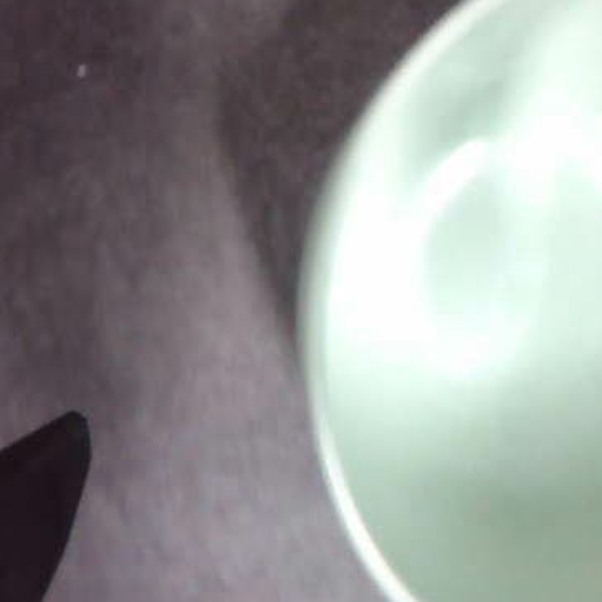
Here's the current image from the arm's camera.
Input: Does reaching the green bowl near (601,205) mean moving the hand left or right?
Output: right
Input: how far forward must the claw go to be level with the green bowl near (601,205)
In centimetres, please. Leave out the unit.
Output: 8.3
